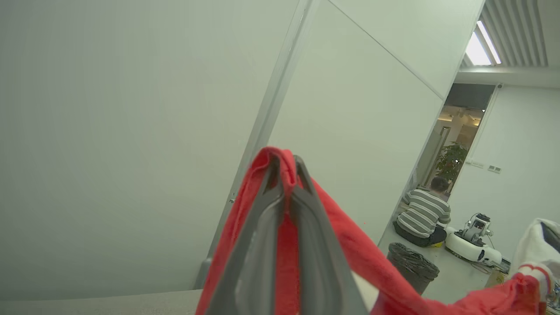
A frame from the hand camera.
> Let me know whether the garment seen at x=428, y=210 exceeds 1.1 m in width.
No
